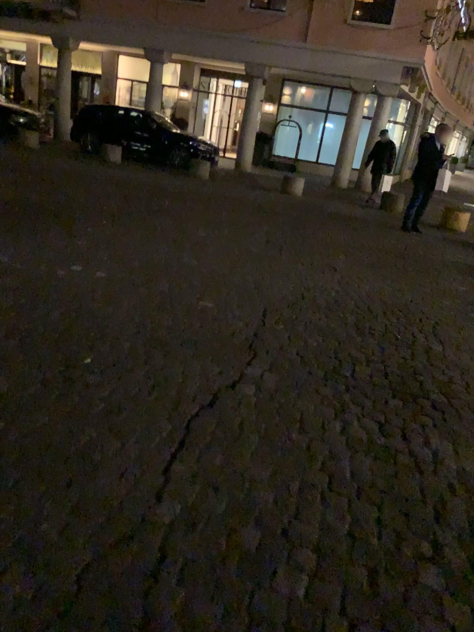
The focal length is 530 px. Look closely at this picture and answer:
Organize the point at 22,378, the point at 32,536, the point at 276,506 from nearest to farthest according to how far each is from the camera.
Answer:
the point at 32,536 → the point at 276,506 → the point at 22,378

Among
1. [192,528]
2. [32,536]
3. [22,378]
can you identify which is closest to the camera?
[32,536]

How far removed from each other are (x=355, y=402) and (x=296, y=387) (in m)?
0.30

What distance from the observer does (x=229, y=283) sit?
4176 mm

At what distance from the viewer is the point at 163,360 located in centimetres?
270

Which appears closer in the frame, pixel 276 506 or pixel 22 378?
pixel 276 506

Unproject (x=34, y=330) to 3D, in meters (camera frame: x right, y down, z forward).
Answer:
(-1.05, 0.11, 2.75)

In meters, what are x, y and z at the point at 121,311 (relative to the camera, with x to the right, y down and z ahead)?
(-0.71, 0.01, 3.22)

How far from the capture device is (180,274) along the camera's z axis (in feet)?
13.8

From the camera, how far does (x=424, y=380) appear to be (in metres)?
3.06

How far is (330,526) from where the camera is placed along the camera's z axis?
175cm

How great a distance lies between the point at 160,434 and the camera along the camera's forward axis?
2.08 metres

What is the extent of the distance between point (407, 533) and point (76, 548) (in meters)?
1.08

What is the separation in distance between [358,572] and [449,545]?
0.39 metres

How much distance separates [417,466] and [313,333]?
4.52 ft

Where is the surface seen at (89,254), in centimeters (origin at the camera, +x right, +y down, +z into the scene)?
(-120, -44, 427)

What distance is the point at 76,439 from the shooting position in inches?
76.9

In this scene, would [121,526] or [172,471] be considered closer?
[121,526]

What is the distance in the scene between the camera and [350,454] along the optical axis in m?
2.18

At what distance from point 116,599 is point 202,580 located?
0.78 feet

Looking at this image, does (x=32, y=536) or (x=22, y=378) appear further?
(x=22, y=378)

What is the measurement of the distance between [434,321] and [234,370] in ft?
7.02

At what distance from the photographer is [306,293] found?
426 cm
